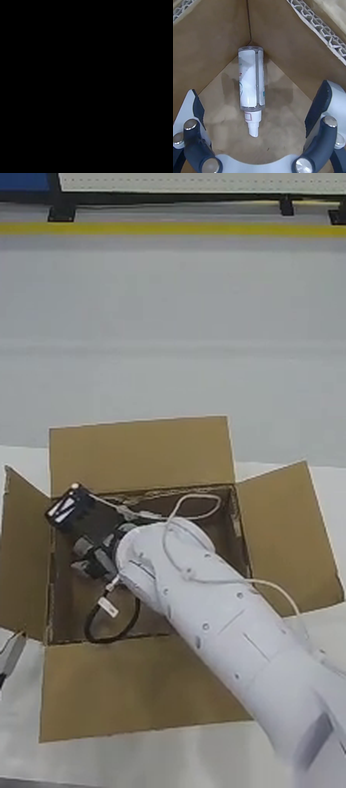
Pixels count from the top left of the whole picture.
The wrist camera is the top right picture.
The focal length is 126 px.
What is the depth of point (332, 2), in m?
0.065
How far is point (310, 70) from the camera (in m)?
0.130
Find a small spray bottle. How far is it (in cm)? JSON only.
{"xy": [251, 80], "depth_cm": 17.6}
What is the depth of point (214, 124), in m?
0.217
